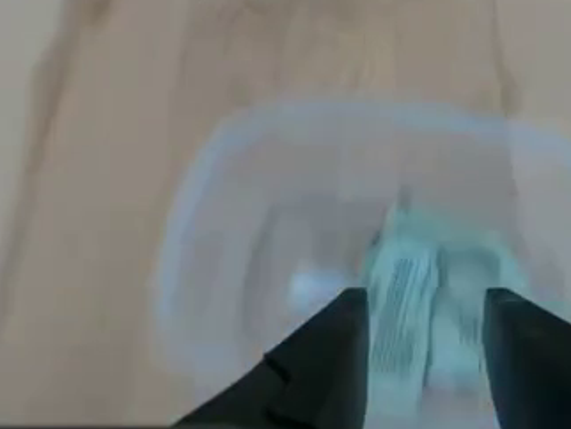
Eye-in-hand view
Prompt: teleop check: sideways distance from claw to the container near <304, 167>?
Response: It comes to 3.6cm to the left.

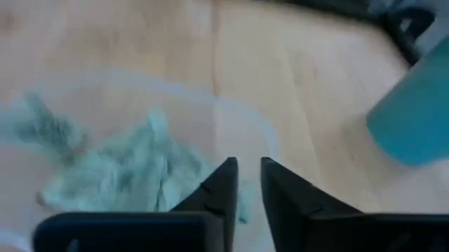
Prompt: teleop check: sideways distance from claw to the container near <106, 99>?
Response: It comes to 11.1cm to the left.

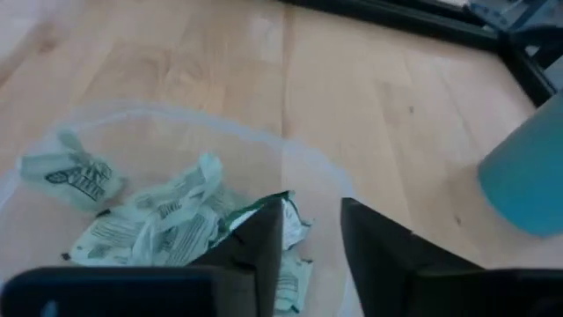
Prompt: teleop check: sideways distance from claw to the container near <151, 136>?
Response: It comes to 9.9cm to the left.

